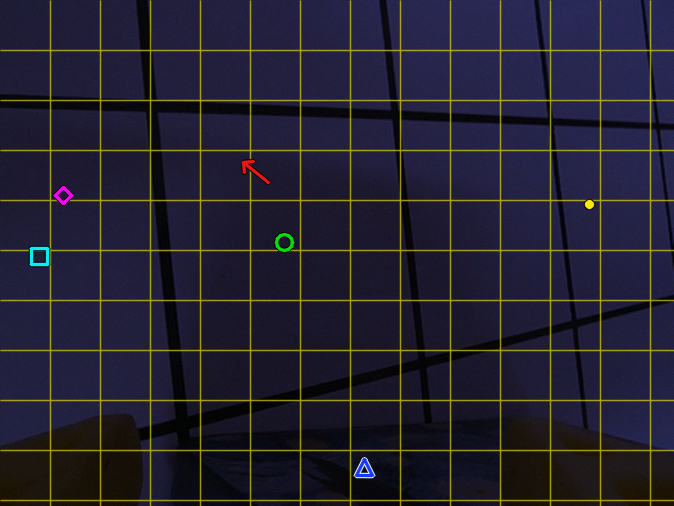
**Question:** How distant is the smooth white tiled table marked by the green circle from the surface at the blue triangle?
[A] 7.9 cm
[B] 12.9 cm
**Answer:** A

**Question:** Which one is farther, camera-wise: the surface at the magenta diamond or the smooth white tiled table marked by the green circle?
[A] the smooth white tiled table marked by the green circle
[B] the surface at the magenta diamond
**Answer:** A

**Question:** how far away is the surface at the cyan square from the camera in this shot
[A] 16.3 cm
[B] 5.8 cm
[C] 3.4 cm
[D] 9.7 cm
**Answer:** A

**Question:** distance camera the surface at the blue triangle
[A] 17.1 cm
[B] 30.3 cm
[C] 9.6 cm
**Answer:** A

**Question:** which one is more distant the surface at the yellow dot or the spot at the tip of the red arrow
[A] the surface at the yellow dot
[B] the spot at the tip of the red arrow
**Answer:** A

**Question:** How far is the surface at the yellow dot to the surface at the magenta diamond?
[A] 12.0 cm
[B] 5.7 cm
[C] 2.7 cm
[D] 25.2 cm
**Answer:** D

